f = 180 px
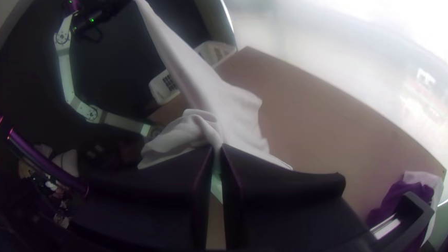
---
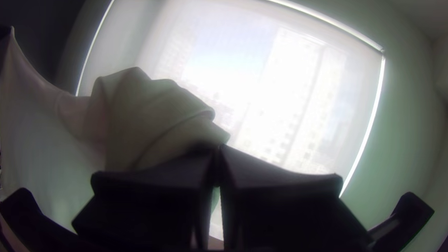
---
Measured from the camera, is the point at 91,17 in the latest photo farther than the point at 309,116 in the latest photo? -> yep
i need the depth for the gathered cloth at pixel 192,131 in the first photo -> About 4.1 inches from the camera.
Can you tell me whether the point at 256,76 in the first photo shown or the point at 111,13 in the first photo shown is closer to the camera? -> It looks like the point at 111,13 in the first photo shown is nearer.
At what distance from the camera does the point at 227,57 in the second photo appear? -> Looks like 32.0 inches.
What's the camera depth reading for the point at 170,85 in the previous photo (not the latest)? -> Its depth is about 48.0 inches.
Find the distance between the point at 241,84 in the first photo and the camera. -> I'd estimate 30.8 inches.
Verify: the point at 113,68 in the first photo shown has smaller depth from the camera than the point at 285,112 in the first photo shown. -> nope
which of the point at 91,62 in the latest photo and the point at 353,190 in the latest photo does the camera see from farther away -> Farther: the point at 91,62 in the latest photo
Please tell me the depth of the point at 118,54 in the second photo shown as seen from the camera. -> Estimated at 37.6 inches.
